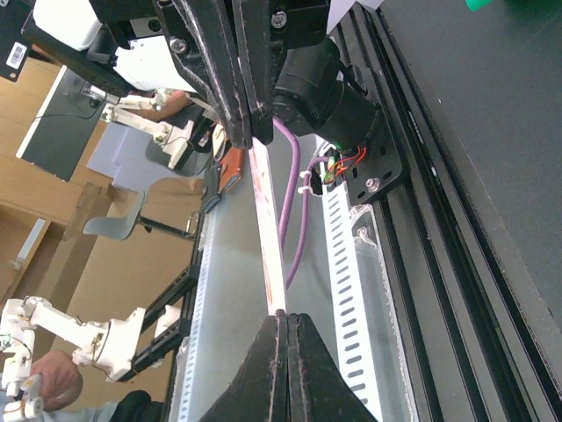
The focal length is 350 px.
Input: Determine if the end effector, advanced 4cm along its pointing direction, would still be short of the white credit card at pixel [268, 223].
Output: Nope.
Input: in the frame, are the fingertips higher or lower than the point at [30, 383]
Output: Higher.
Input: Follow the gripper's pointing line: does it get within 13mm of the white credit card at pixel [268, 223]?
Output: Nope.
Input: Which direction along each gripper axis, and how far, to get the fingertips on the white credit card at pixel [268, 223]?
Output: Left: 0.6cm, then up: 2.5cm, then forward: 1.6cm.
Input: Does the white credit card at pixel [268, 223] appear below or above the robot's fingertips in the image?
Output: Above.
